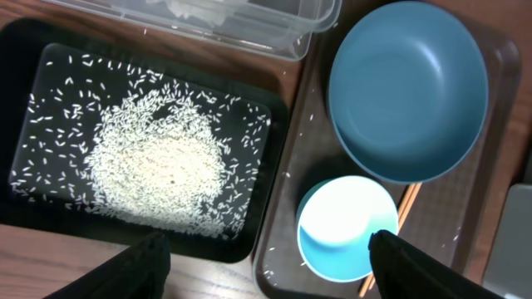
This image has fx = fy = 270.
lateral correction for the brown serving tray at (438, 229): Right
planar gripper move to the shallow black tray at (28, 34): Left: 22 centimetres / up: 6 centimetres
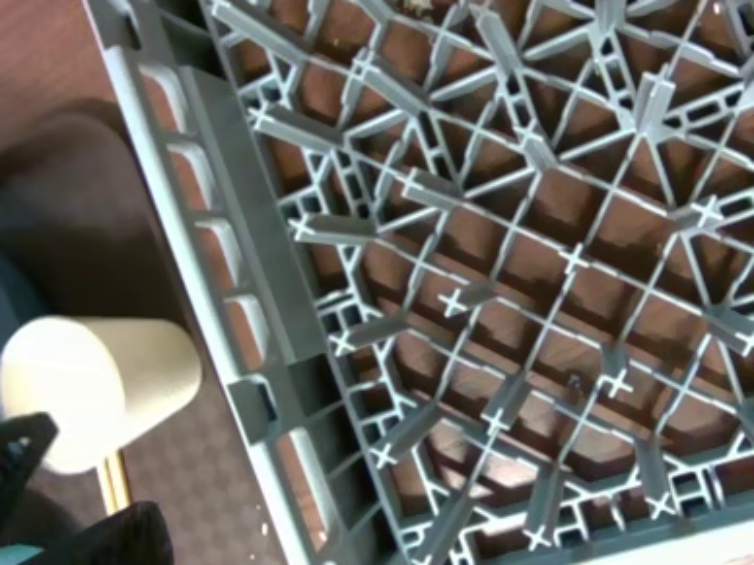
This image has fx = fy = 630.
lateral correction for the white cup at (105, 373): Left
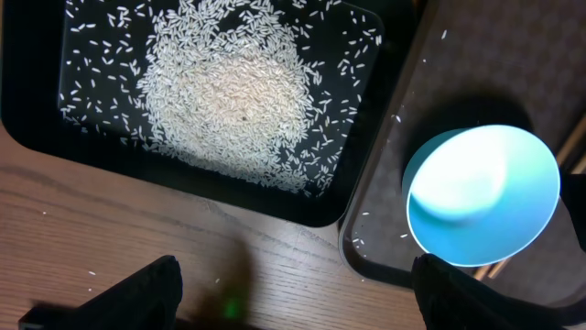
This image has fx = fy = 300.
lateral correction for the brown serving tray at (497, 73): Right
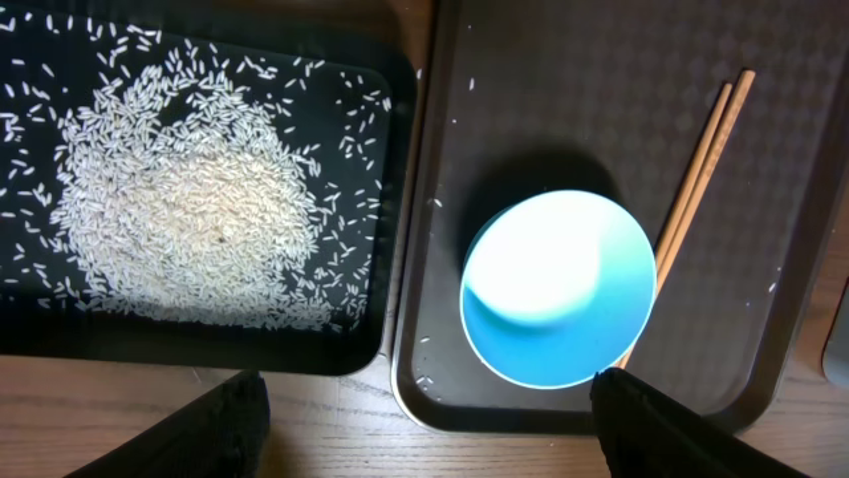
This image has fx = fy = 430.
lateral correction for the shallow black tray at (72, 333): Left
